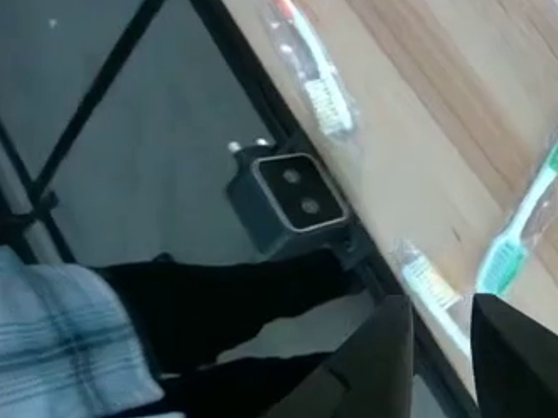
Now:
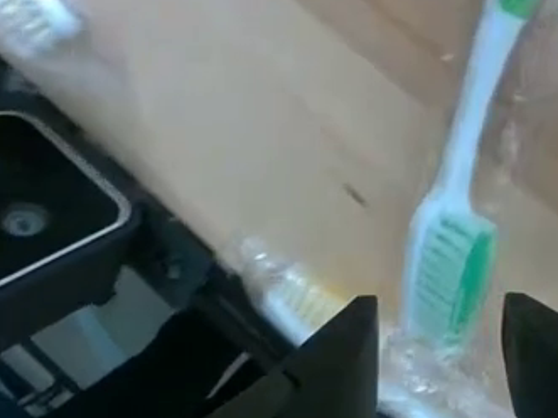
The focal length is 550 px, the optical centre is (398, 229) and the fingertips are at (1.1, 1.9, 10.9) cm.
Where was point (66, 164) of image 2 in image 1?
[323, 184]
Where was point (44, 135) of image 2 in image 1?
[317, 168]
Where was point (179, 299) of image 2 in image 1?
[347, 262]
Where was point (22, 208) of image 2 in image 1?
[308, 200]
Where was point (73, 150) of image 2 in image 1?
[328, 179]
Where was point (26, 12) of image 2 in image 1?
[333, 116]
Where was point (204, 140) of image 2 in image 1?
[393, 192]
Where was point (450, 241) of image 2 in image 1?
[508, 253]
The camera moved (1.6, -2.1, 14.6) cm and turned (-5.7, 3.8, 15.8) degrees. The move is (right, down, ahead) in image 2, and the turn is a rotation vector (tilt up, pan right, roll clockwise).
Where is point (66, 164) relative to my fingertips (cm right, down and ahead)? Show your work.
In image 1: (323, 184)
Lens distortion: small
Without the rotation = (323, 184) rotated by (5.7, -3.8, -15.8) degrees = (268, 156)
Disparity in x = 268 - 66 = 202 px
Pixels from centre = 268 - 398 = -130 px
Depth = (focal length * move right - pixels from centre * move ahead) / disparity = (550 * 1.6 - (-130) * 14.6) / 202 = (880 - (-1898)) / 202 = 2778 / 202 = 13.8 cm
Right of the camera = (x - centre x) * depth / focal length = (66 - 398) * 13.8 / 550 = -8.3 cm
Down from the camera = (y - centre y) * depth / focal length = (164 - 229) * 13.8 / 550 = -1.6 cm
Offset = (right, down, depth) - fingertips = (-8.3, -1.6, 13.8) - (1.1, 1.9, 10.9) = (-9.4, -3.5, 2.9) cm
Between the fingers? no
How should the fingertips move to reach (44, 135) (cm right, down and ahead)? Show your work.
In image 1: (317, 168)
Lens distortion: small
Without the rotation = (317, 168) rotated by (5.7, -3.8, -15.8) degrees = (257, 142)
Disparity in x = 257 - 44 = 213 px
Pixels from centre = 257 - 398 = -141 px
Depth = (focal length * move right - pixels from centre * move ahead) / disparity = (550 * 1.6 - (-141) * 14.6) / 213 = (880 - (-2058.6)) / 213 = 2938.6 / 213 = 13.8 cm
Right of the camera = (x - centre x) * depth / focal length = (44 - 398) * 13.8 / 550 = -8.9 cm
Down from the camera = (y - centre y) * depth / focal length = (135 - 229) * 13.8 / 550 = -2.4 cm
Offset = (right, down, depth) - fingertips = (-8.9, -2.4, 13.8) - (1.1, 1.9, 10.9) = (-10.0, -4.3, 2.9) cm
Between the fingers? no
